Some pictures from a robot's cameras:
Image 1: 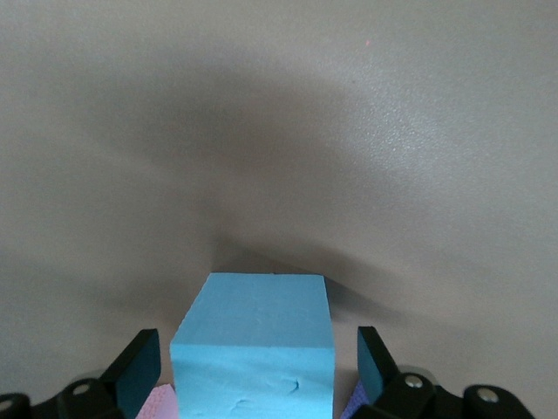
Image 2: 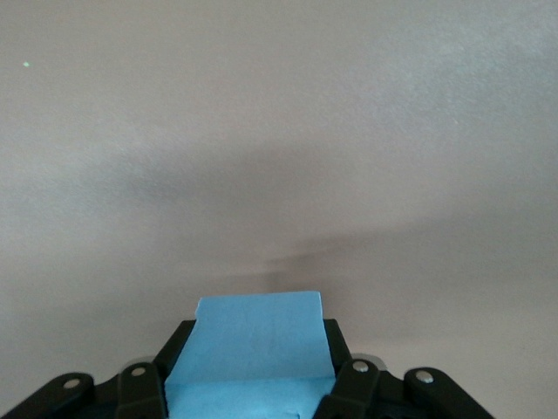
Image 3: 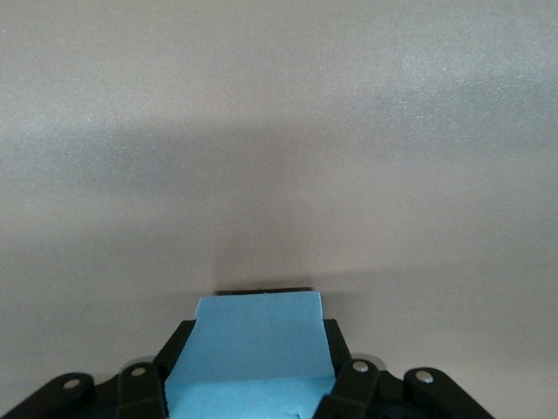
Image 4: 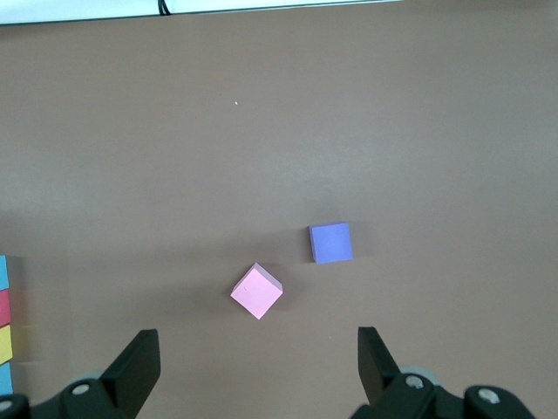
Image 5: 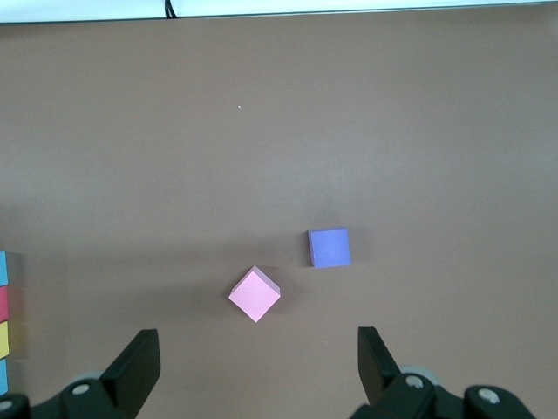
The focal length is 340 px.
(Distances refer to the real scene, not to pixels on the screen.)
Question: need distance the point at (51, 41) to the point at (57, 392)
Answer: roughly 24.8 inches

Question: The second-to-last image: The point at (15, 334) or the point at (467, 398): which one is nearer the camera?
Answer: the point at (467, 398)

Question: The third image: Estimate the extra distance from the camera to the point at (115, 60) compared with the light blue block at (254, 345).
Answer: roughly 0.8 inches

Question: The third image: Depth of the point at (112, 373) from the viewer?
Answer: roughly 7.5 inches

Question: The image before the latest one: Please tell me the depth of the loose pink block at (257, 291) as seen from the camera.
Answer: roughly 21.5 inches

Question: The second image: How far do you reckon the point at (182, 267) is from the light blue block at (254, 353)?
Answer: roughly 4.4 inches

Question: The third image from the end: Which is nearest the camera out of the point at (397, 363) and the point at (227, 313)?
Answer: the point at (227, 313)

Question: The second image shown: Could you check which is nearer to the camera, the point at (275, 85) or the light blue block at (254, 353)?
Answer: the light blue block at (254, 353)

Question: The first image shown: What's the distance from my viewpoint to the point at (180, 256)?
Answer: roughly 6.9 inches

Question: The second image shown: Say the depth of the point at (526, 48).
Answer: roughly 6.8 inches

